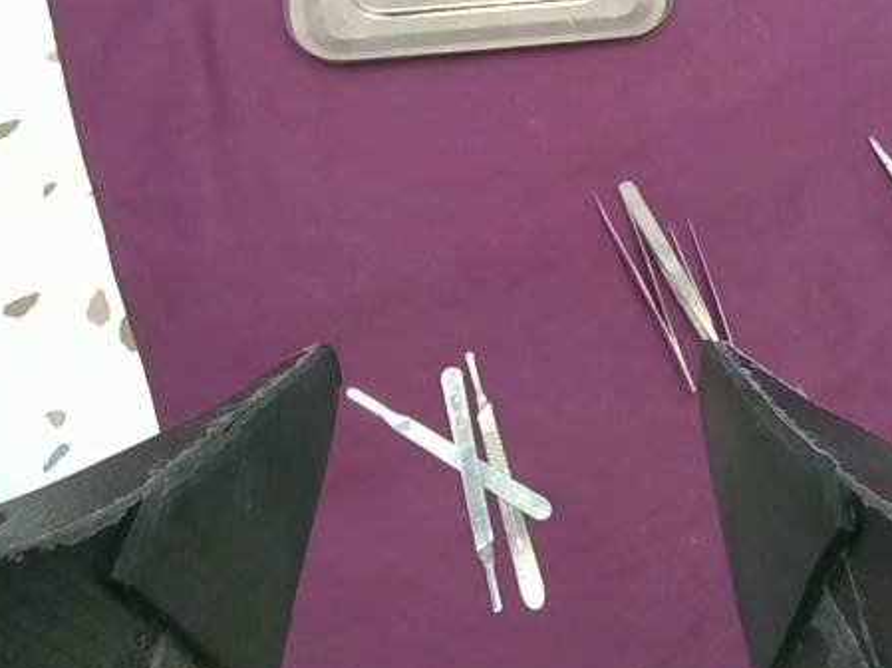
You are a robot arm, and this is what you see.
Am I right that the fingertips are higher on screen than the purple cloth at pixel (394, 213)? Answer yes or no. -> No.
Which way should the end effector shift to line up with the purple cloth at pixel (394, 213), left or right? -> Left.
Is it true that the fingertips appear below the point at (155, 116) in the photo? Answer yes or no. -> Yes.
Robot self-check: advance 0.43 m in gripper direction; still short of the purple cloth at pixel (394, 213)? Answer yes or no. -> No.
